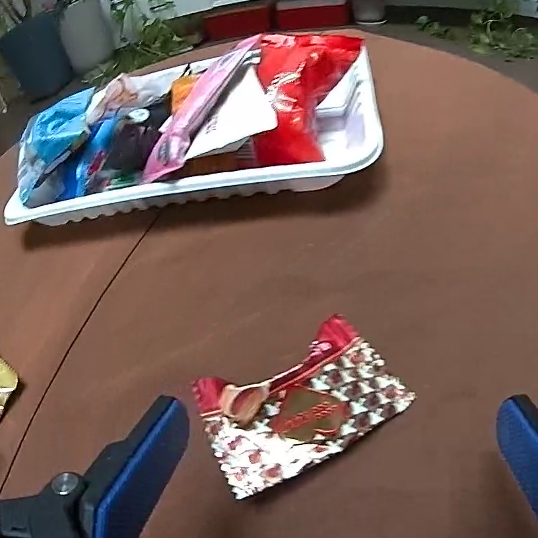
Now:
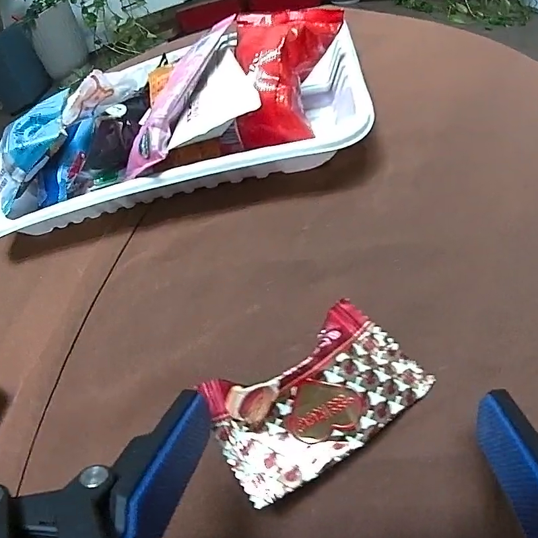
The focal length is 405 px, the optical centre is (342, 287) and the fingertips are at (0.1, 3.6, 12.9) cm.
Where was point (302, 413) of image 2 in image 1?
[289, 416]
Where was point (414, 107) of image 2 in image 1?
[424, 137]
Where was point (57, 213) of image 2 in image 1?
[74, 207]
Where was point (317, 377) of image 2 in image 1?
[305, 384]
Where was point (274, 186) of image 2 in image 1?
[283, 203]
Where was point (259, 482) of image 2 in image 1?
[242, 475]
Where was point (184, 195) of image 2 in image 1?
[196, 203]
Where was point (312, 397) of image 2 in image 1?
[299, 401]
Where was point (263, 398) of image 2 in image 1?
[254, 398]
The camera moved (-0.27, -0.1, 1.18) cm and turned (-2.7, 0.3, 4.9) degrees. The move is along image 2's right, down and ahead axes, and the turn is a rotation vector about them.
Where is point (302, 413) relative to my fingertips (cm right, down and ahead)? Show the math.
In image 1: (289, 416)
Lens distortion: too large to triangulate
Depth by eye: about 13.7 cm
Right of the camera = (x - centre x) * depth / focal length = (302 - 342) * 13.7 / 405 = -1.4 cm
Down from the camera = (y - centre y) * depth / focal length = (413 - 287) * 13.7 / 405 = 4.3 cm
From the fingertips = (right, down, depth) - fingertips = (-1.4, 4.3, 13.7) - (0.1, 3.6, 12.9) = (-1.5, 0.7, 0.8) cm
Is that point where the fingertips would close? maybe
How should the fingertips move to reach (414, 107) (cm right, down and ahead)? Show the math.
In image 1: (424, 137)
Lens distortion: too large to triangulate
Depth by eye: about 25.2 cm
Right of the camera: about 4.9 cm
Down from the camera: about -12.2 cm
From the fingertips = (right, down, depth) - fingertips = (4.9, -12.2, 25.2) - (0.1, 3.6, 12.9) = (4.8, -15.8, 12.3) cm
Is that point where the fingertips would close? no
